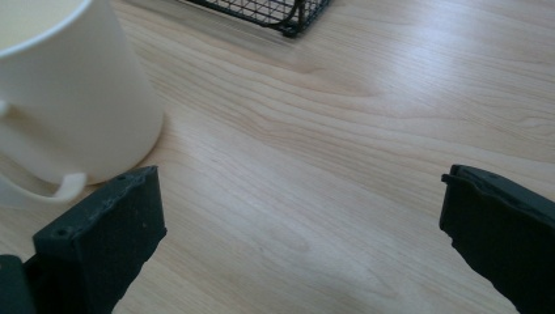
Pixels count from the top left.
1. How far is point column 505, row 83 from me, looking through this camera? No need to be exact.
22cm
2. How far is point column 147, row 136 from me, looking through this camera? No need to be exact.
17cm
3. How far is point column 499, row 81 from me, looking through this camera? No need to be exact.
22cm
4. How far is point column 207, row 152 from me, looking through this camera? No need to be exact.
18cm
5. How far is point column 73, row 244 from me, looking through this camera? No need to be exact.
5cm
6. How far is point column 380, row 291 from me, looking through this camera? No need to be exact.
14cm
